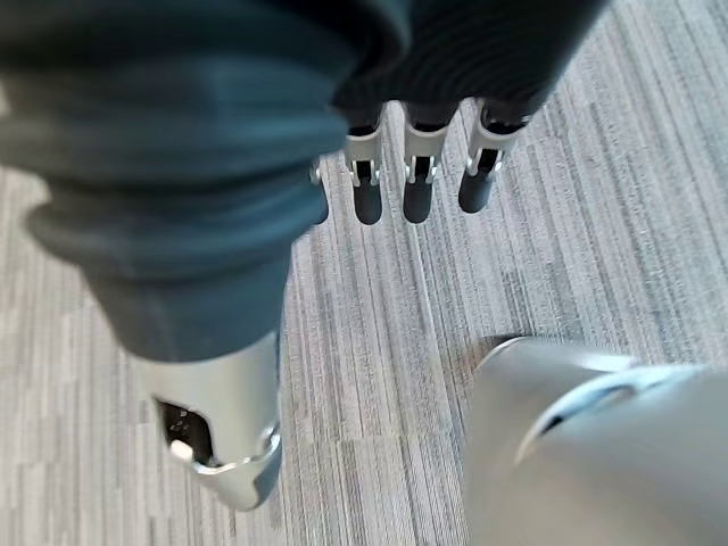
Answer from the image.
Pixel [287, 428]: less than 100cm from camera? Yes
Given 50cm, is pixel [101, 365] nearer the camera than that? No
Which one is more in the foreground, pixel [698, 156] or pixel [43, 358]? Pixel [698, 156]
Distance of pixel [344, 117] from the lens in cm? ~6.5cm
